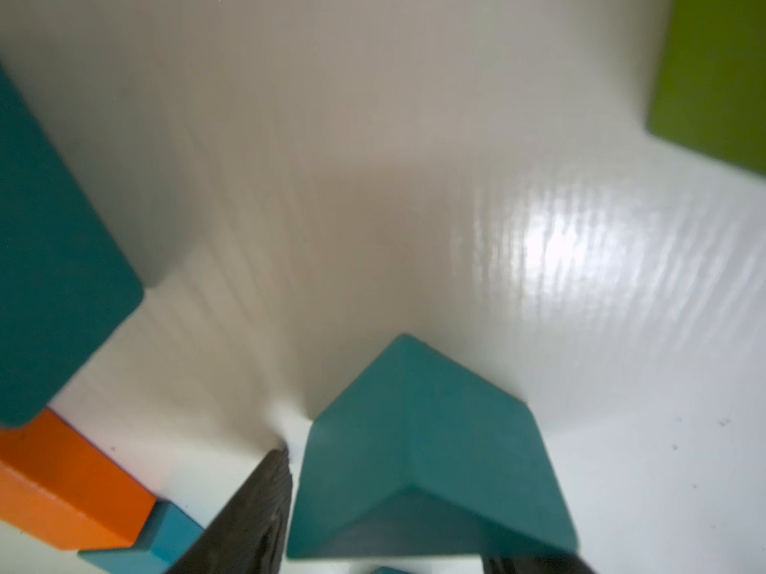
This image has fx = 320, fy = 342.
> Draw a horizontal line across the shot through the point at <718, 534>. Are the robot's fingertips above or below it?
above
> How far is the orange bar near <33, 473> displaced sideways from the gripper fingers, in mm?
left by 90
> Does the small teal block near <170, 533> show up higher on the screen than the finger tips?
no
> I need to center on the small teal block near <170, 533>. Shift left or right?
left
